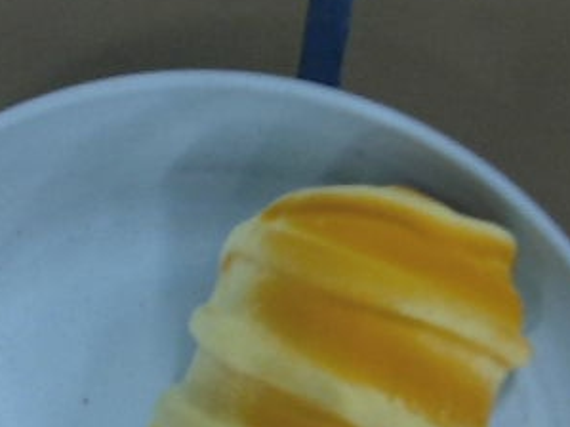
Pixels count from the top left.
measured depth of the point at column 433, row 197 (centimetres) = 19.0
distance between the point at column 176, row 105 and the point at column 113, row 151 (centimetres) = 1.8
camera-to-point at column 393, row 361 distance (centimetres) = 16.3
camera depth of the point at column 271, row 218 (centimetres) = 17.5
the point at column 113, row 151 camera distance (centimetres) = 19.0
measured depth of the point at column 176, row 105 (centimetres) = 18.3
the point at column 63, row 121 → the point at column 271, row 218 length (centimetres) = 4.7
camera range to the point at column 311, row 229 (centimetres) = 17.1
